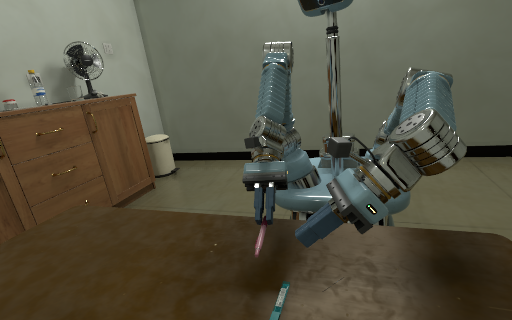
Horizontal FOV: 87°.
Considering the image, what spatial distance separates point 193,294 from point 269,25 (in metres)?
2.29

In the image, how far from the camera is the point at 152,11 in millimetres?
2604

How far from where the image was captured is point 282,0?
219.7 cm

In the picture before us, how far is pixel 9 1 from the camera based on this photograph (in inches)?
66.61

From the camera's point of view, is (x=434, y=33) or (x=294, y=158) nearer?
(x=294, y=158)

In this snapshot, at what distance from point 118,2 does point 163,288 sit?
2.80 m

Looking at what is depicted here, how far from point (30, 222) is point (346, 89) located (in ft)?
7.56

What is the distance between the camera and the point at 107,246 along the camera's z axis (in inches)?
26.77

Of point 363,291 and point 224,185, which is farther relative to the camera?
point 224,185

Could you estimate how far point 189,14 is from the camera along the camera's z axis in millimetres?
2492

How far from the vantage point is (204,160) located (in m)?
2.96

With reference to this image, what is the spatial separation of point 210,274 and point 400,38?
7.226 feet

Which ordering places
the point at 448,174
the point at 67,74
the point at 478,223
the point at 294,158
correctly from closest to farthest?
the point at 294,158, the point at 478,223, the point at 448,174, the point at 67,74

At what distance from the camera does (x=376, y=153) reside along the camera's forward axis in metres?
0.40

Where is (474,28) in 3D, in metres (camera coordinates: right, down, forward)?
(1.504, -0.905, 1.858)

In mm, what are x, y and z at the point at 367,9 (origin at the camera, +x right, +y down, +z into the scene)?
(837, -1130, 2026)

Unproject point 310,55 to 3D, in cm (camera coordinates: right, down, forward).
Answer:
(45.7, -87.6, 226.1)

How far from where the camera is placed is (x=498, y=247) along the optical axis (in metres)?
0.51

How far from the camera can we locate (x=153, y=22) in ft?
8.65

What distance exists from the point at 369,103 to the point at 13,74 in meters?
2.53

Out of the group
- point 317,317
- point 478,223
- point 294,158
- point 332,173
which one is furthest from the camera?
point 478,223

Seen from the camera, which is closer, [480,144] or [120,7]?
[480,144]

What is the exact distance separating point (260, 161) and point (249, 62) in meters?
2.05
